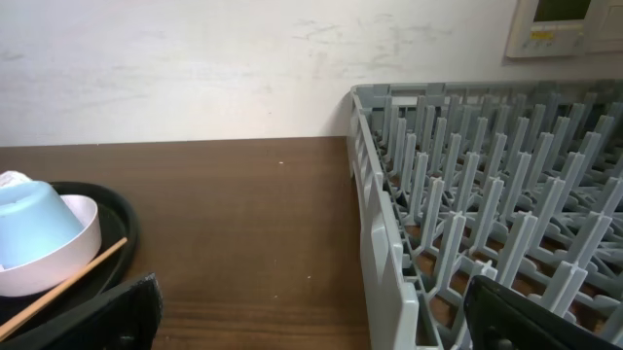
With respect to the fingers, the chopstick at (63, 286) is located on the left.
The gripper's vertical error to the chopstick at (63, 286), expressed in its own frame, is 15 cm down.
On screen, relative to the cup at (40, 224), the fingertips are lower.
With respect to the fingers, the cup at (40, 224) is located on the left.
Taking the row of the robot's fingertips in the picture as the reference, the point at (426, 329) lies below it.
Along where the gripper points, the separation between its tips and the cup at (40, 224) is 18 cm.
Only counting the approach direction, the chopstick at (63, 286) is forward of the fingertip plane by 16 cm.
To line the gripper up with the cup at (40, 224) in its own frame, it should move 26 cm left and 10 cm down.
